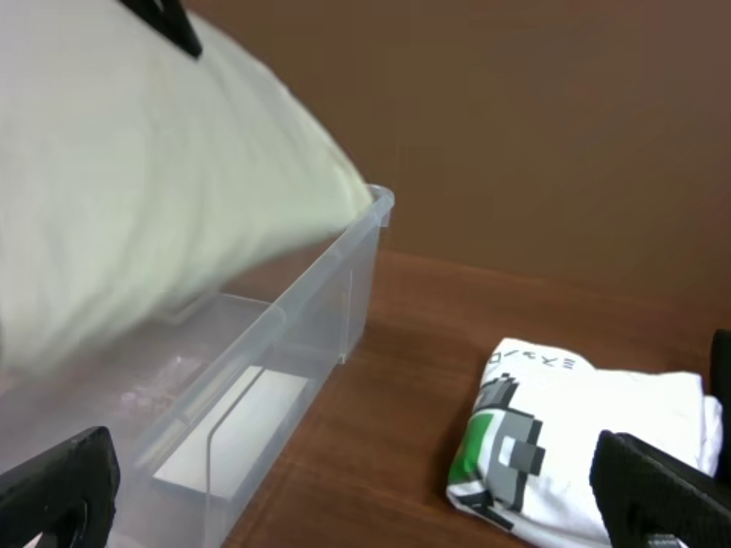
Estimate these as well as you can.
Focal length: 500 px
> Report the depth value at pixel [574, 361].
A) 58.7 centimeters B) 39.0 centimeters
B)
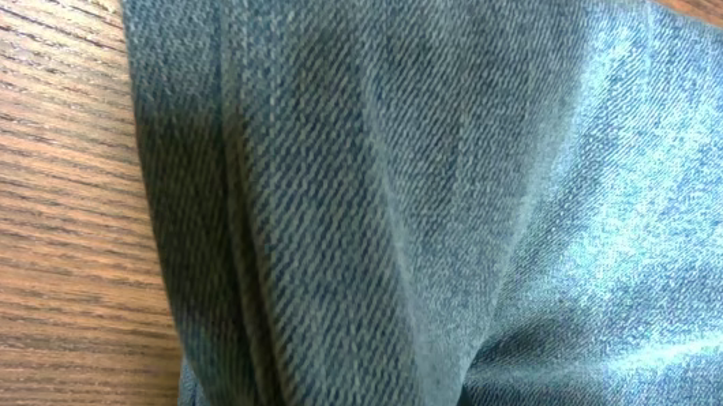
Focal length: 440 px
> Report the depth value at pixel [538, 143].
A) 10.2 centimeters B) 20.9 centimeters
A)
